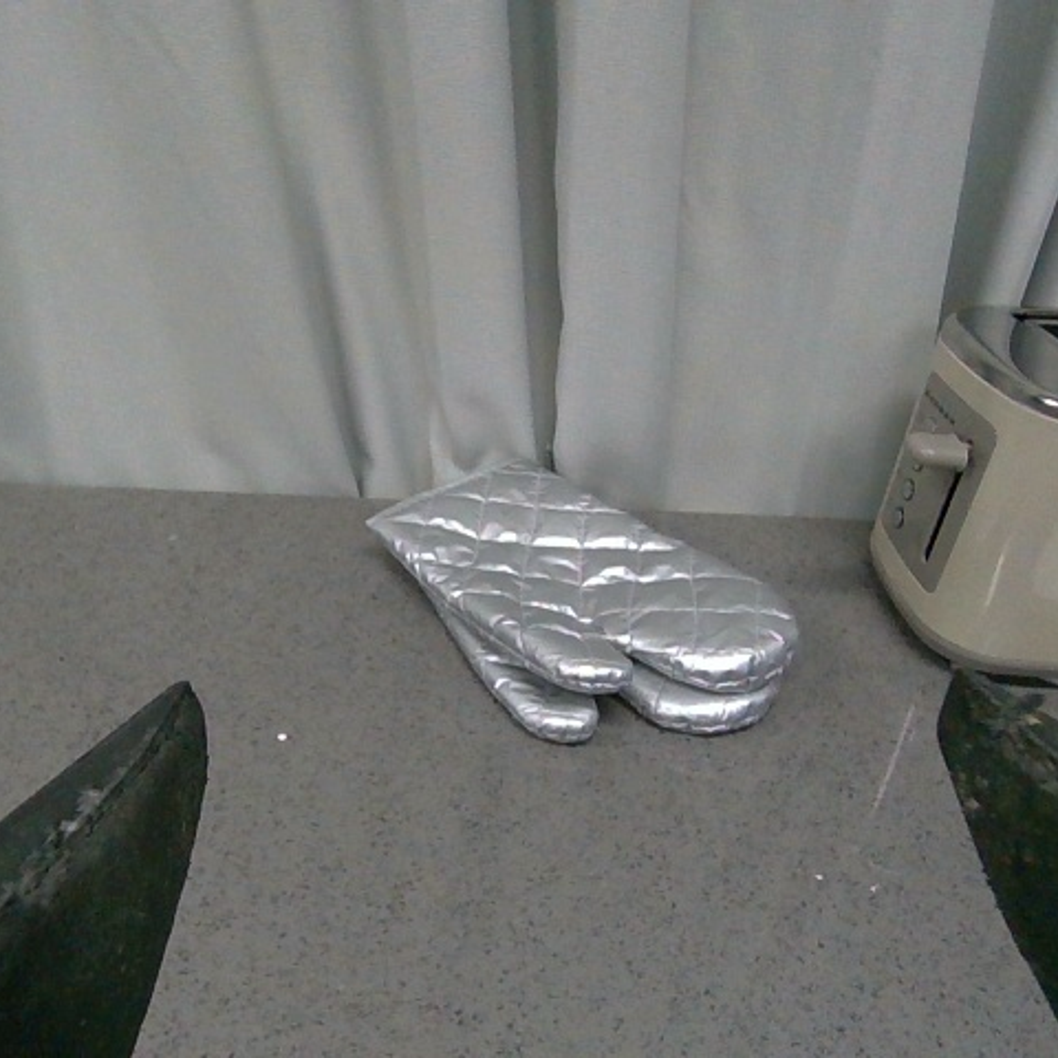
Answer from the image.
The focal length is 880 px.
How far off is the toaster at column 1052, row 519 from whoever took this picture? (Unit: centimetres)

47.3 cm

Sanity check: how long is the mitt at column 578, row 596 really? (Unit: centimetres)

28.5 cm

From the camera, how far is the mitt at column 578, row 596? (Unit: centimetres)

55.8 cm

